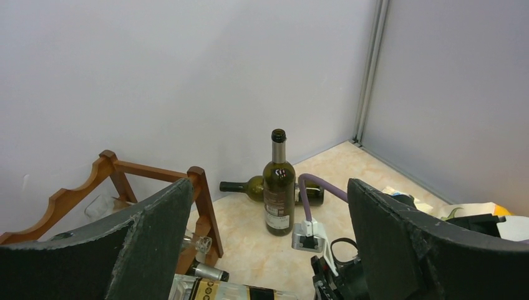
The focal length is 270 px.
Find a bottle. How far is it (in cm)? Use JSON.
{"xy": [278, 172], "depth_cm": 57.6}
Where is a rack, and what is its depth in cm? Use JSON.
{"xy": [109, 167], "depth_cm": 54.4}
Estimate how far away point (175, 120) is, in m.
0.627
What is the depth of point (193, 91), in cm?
61.7
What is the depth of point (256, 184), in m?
0.753
